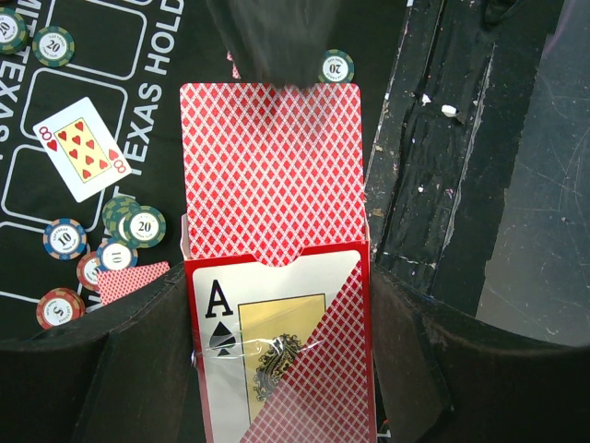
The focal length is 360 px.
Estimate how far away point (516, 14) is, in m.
0.39
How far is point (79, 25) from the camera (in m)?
0.36
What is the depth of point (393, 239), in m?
0.39
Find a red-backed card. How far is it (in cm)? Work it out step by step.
Position in the image: (277, 267)
Opposite edges: (186, 267), (367, 259)
Size in the image = √((367 - 186)² + (267 - 259)²) = 181 px
True size ≈ 6.4 cm
Depth = focal length × true size / size in the image = 360 × 6.4 / 181 = 12.7 cm
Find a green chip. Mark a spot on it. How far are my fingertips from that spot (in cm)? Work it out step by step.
Where the fingertips would meet: at (283, 268), depth ≈ 14.9 cm
Green chip: at (53, 46), depth ≈ 35.3 cm
Ahead = object depth - fingertip depth = 35.3 - 14.9 = 20.4 cm
Right of the fingertips ≈ -23.0 cm
Down from the fingertips ≈ -19.4 cm
Straight-line distance = √(ahead² + right² + down²) = √(20.4² + (-23.0)² + (-19.4)²) = 36.4 cm
